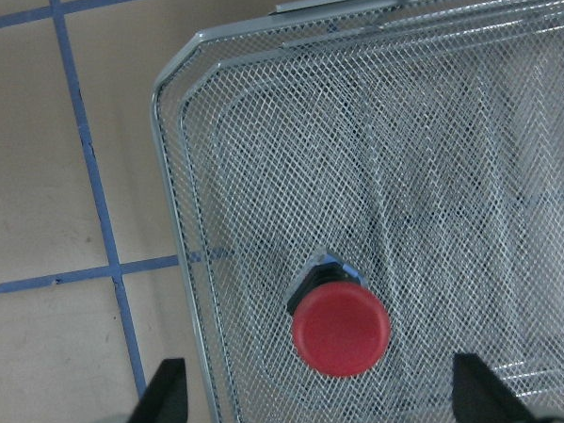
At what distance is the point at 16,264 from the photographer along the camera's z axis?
0.415 metres

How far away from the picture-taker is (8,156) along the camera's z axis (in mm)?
402

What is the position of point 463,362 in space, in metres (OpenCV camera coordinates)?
(0.058, 0.048, 0.138)

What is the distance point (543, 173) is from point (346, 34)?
0.239m

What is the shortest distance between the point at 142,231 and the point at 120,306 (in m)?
0.076

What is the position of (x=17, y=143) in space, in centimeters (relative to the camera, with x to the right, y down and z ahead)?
(-24.2, -6.2, 40.0)

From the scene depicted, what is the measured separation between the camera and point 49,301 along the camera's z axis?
41.8 centimetres

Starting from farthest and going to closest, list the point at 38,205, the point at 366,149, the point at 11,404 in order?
the point at 11,404
the point at 38,205
the point at 366,149

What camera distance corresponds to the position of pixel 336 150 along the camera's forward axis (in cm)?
37.3

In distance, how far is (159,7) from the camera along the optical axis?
378 millimetres

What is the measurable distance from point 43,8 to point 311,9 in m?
0.307

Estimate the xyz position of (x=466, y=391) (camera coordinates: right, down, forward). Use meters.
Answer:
(0.057, 0.056, 0.135)

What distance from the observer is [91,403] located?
0.430 metres

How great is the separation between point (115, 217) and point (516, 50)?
37.7 centimetres

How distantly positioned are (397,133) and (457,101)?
0.056m

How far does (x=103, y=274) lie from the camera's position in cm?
41.2

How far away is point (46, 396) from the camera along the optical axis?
16.97 inches

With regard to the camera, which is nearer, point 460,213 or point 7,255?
point 460,213

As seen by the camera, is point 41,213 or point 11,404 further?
point 11,404

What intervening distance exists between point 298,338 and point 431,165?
250mm

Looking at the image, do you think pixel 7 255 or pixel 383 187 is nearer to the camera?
pixel 383 187

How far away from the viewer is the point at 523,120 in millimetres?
363

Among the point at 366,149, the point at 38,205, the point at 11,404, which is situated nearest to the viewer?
the point at 366,149
